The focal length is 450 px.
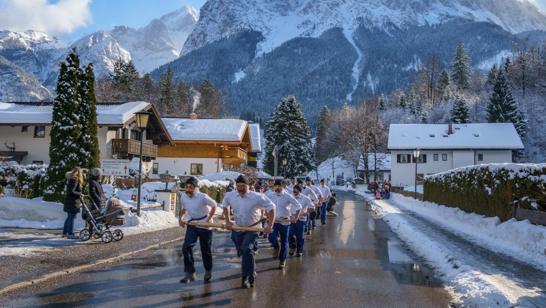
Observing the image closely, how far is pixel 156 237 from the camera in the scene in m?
13.1

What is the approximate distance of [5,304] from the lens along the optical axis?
5.70 meters

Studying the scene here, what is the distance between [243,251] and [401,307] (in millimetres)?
2562

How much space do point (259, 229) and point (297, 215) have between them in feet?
8.80

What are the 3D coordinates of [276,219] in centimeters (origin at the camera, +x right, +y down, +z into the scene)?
(8, 139, 955)

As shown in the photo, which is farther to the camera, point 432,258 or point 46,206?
point 46,206

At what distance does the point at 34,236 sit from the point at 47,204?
3549 mm

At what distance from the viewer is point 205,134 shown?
40688 millimetres

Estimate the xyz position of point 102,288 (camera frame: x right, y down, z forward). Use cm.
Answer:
(-256, 202, 670)

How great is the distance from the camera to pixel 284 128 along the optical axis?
6278 centimetres

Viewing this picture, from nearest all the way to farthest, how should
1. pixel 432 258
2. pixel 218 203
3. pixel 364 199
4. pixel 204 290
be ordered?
pixel 204 290, pixel 432 258, pixel 218 203, pixel 364 199

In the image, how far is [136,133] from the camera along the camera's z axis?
3372 cm

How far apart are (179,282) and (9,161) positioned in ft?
45.0

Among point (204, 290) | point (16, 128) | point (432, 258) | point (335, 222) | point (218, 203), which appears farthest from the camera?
point (16, 128)

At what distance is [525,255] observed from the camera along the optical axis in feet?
32.8

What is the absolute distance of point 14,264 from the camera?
8.07 m

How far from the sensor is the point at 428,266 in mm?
9203

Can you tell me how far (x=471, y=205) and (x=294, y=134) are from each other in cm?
4722

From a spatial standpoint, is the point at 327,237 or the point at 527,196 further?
the point at 327,237

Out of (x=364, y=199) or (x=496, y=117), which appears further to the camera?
(x=496, y=117)

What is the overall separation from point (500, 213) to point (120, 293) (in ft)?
37.2

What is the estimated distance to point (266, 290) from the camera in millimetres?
6914

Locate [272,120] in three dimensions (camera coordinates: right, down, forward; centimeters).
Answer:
(-3, -481, 6319)
